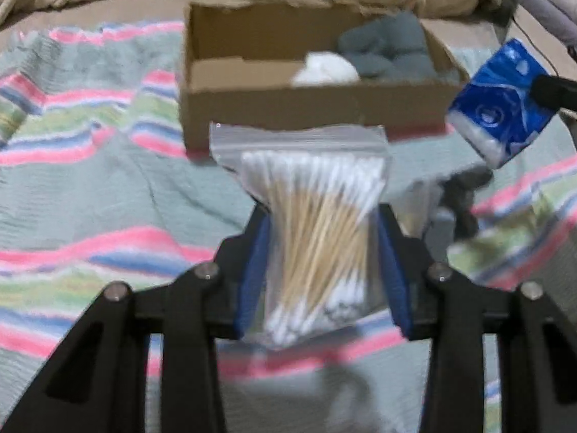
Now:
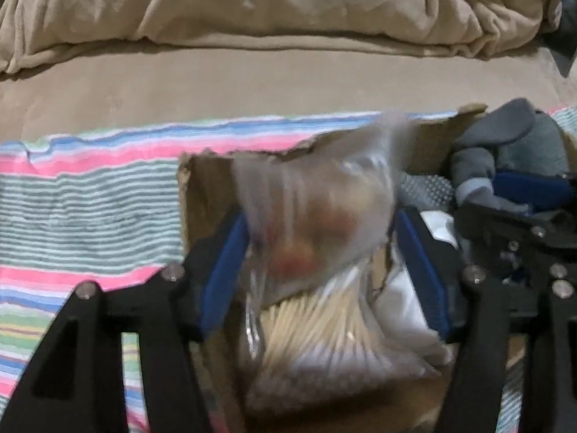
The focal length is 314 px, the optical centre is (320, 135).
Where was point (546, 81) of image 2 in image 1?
[475, 41]
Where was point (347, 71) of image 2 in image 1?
hidden
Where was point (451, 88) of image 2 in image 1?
hidden
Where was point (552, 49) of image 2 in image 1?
[495, 24]
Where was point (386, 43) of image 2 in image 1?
out of view
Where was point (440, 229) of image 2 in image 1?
[317, 58]
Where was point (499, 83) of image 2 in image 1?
hidden
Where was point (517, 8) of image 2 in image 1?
out of view
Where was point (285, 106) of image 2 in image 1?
hidden
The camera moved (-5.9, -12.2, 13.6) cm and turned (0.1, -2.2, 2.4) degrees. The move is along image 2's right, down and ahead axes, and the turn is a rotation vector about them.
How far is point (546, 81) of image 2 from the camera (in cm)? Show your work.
In image 1: (475, 41)
Lens distortion: too large to triangulate
Depth by eye ≈ 45.7 cm
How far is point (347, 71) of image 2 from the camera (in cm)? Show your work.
In image 1: hidden, so can't triangulate
Depth by eye ≈ 33.5 cm
